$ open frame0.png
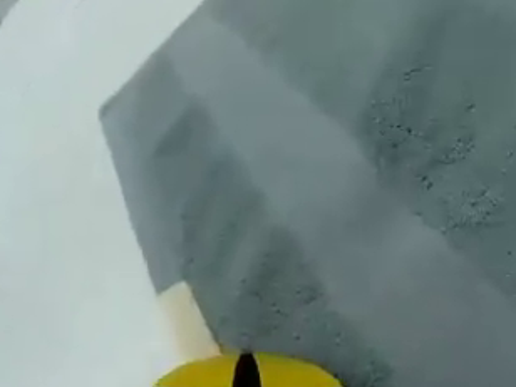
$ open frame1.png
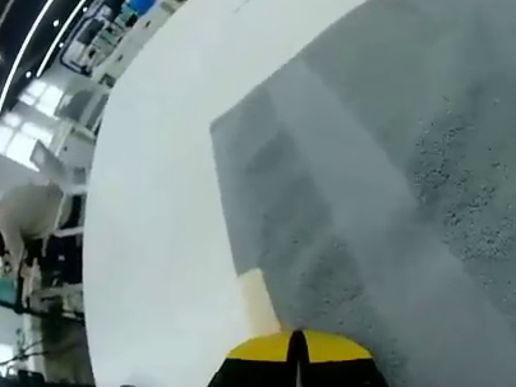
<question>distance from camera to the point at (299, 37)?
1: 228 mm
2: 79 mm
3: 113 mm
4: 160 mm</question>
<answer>1: 228 mm</answer>
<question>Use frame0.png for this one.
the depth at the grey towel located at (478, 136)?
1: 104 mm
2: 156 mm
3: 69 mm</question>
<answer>1: 104 mm</answer>
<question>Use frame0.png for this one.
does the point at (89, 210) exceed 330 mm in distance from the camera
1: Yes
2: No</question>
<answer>2: No</answer>
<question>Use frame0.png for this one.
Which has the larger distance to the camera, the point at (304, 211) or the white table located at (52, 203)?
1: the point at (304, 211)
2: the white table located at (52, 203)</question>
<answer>2: the white table located at (52, 203)</answer>
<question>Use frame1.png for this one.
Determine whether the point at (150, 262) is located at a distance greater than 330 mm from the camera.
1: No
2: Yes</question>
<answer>1: No</answer>
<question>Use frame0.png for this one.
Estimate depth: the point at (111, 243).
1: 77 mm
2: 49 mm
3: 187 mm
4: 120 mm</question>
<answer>3: 187 mm</answer>
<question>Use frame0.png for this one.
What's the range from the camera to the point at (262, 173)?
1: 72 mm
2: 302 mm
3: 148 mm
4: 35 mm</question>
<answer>3: 148 mm</answer>
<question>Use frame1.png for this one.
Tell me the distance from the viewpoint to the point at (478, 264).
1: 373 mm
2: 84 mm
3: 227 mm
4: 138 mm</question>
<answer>2: 84 mm</answer>
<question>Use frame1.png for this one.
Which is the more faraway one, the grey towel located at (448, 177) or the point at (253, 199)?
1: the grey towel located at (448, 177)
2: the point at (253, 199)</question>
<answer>2: the point at (253, 199)</answer>
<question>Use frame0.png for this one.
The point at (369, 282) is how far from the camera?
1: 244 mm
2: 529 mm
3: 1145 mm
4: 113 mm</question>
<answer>4: 113 mm</answer>
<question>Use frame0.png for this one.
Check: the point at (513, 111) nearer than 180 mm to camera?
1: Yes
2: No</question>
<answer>1: Yes</answer>
